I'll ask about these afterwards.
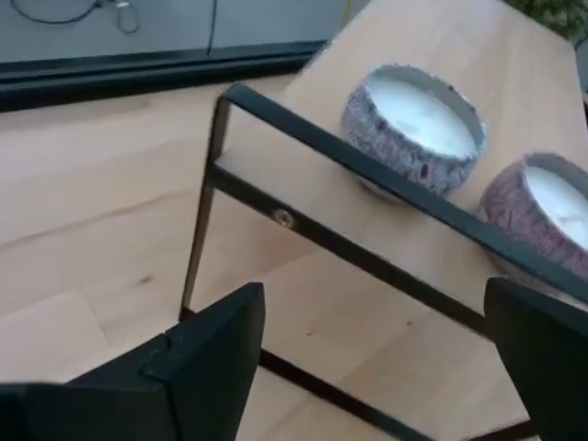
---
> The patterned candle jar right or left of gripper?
Right.
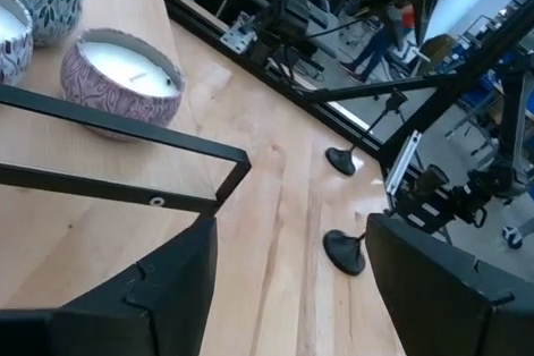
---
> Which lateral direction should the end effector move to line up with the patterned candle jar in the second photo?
Left.
